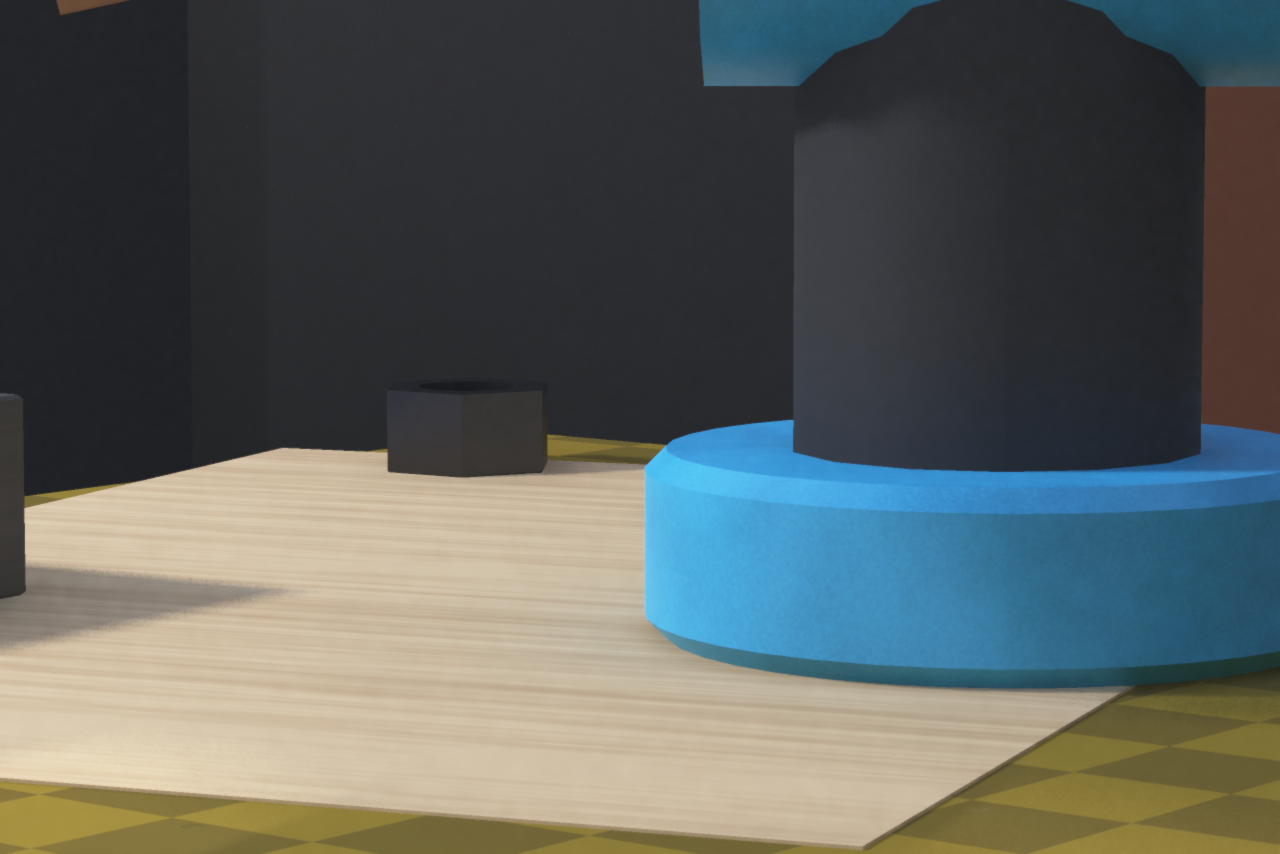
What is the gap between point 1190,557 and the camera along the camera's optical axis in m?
0.735

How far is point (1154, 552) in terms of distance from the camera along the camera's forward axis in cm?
73.2

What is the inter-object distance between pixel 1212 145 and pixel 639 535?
0.453 m

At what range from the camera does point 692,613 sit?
763 millimetres

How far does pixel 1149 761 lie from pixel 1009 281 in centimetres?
11.3

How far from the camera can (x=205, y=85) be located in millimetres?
4287

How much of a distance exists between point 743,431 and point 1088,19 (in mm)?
118

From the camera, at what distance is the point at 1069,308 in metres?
0.753

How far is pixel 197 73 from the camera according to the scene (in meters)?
4.284

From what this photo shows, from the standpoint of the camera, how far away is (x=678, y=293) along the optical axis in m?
4.406

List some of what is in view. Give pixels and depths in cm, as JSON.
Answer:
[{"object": "nut", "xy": [467, 427], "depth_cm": 103.8}]

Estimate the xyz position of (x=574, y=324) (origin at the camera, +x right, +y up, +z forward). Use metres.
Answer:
(-0.068, 0.106, 4.388)

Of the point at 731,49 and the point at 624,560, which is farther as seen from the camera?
the point at 624,560

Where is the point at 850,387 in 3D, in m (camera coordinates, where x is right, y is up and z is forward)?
(0.038, 0.007, 0.765)

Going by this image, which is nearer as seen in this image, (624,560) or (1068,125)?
(1068,125)

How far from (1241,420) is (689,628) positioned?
0.600 meters

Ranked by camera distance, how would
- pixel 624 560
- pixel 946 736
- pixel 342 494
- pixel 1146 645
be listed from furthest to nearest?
1. pixel 342 494
2. pixel 624 560
3. pixel 1146 645
4. pixel 946 736

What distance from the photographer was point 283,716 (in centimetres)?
70.8
